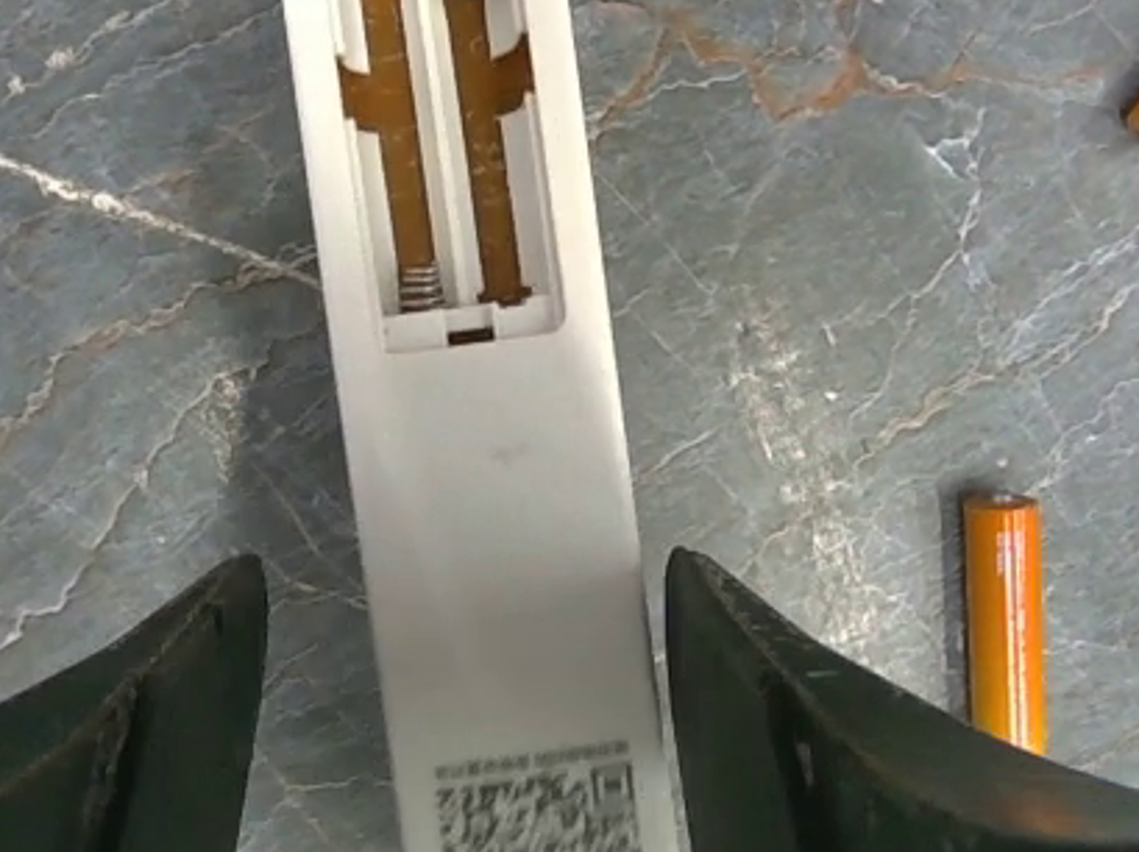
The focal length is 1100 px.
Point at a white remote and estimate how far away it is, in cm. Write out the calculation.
Pixel: (477, 474)
Edges: (346, 454), (622, 418)
Size in the image = sqrt((622 - 346)^2 + (454 - 418)^2) = 278 px
Real size: about 3.6 cm
Distance = focal length * real size / size in the image = 1100 * 3.6 / 278 = 14.2 cm
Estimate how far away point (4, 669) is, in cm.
16.6
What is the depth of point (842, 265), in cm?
16.1
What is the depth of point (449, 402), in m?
0.140
